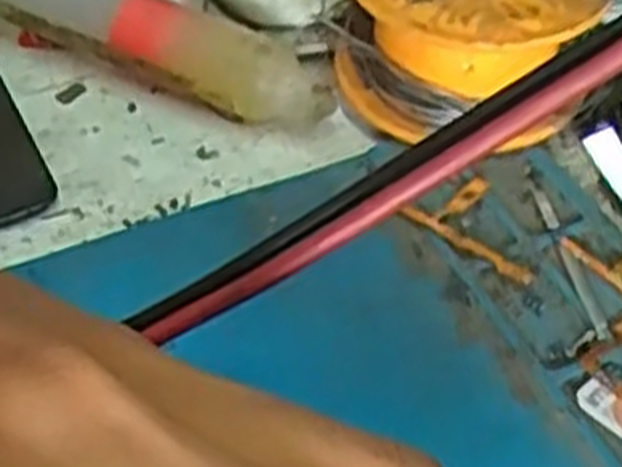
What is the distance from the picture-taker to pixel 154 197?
22.8 centimetres

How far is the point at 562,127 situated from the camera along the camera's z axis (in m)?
0.242

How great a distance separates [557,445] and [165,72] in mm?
114

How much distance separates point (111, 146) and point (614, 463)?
0.119 metres

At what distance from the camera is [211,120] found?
0.246 meters

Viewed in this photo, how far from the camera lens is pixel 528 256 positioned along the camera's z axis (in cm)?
21.8

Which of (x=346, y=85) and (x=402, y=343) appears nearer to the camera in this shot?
(x=402, y=343)

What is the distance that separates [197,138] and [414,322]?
0.067 m

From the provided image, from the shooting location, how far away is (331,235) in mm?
169

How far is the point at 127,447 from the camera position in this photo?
4.75 inches

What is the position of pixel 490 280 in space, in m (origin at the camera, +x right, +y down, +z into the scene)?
(0.033, 0.009, 0.215)

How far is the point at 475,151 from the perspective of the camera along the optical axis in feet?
0.537

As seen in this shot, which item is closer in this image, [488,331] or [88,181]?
[488,331]

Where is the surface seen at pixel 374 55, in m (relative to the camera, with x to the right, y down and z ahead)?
(0.013, -0.037, 0.241)

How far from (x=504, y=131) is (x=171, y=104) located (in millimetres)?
106

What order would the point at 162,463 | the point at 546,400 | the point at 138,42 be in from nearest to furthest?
1. the point at 162,463
2. the point at 546,400
3. the point at 138,42

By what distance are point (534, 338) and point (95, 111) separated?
0.109 metres

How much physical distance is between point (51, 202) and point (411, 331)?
7.8 cm

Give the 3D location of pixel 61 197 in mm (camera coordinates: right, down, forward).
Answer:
(-51, -7, 228)

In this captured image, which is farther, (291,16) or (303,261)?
(291,16)

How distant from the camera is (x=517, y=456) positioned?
7.39 inches

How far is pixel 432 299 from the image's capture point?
21.1cm

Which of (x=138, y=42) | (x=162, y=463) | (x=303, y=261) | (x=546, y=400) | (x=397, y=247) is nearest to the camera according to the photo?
(x=162, y=463)
